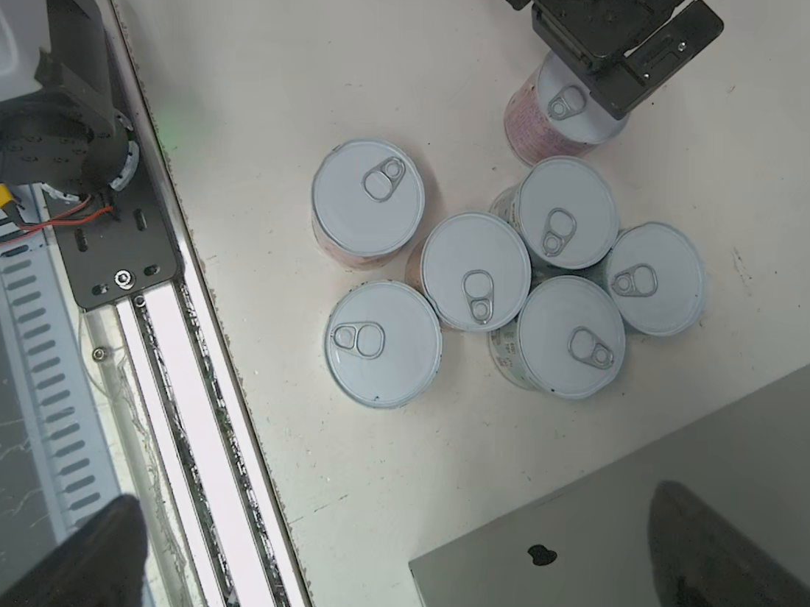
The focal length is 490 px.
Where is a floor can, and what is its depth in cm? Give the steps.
Pixel: (381, 329)
Edges: (337, 381), (429, 305)
Size in pixels = √((429 - 337)² + (381 - 305)²) = 119 px
True size ≈ 7.3 cm
Distance from the camera = focal length × true size / size in pixels = 490 × 7.3 / 119 = 30.1 cm
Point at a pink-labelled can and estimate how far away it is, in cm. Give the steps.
Pixel: (558, 121)
Edges: (518, 90), (589, 150)
Size in pixels = √((589 - 518)² + (150 - 90)²) = 93 px
True size ≈ 6.6 cm
Distance from the camera = focal length × true size / size in pixels = 490 × 6.6 / 93 = 34.8 cm
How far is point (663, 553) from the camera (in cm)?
8.1
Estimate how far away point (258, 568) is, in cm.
32.5
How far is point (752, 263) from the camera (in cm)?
41.5
